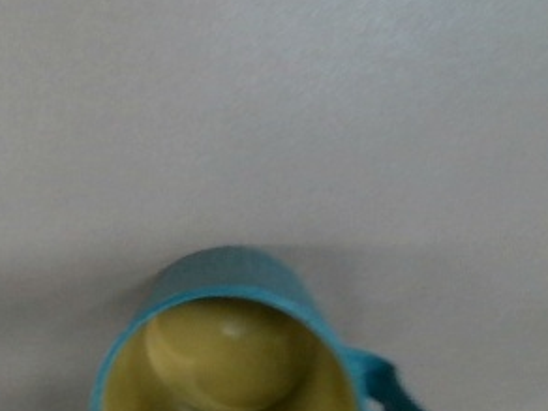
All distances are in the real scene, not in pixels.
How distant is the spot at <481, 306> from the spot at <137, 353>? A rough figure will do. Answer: 14 centimeters
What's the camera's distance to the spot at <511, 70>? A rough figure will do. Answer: 30 centimeters
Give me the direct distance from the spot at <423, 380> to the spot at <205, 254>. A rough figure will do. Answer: 10 centimeters
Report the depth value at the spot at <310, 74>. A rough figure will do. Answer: 30 centimeters
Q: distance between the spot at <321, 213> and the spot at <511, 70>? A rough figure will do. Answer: 9 centimeters
